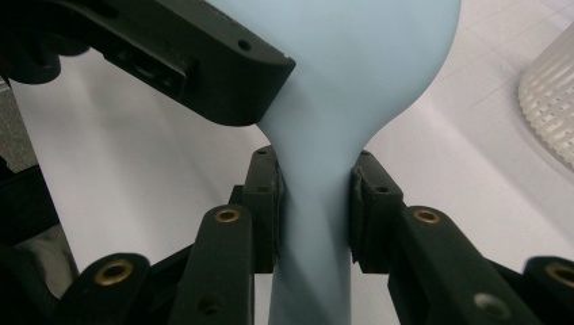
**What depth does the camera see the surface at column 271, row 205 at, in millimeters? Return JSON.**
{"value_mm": 74}

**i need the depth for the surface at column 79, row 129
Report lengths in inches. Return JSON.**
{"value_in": 7.4}

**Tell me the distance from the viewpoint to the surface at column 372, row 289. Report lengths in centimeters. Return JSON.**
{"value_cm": 16.0}

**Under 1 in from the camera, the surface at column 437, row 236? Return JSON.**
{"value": false}

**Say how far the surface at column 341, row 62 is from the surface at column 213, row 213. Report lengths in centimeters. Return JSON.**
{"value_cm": 5.0}

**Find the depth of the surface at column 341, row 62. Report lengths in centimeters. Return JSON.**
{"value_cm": 7.4}

